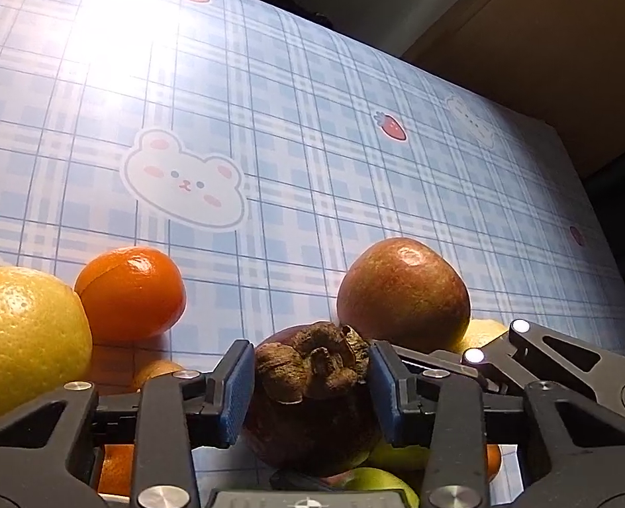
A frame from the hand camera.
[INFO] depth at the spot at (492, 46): 549 millimeters
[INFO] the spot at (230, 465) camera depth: 187 millimeters
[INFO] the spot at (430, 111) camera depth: 414 millimeters
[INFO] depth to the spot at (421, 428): 100 millimeters
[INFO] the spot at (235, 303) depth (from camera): 223 millimeters
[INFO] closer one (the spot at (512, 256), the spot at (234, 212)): the spot at (234, 212)
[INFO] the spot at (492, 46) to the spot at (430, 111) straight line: 225 millimeters
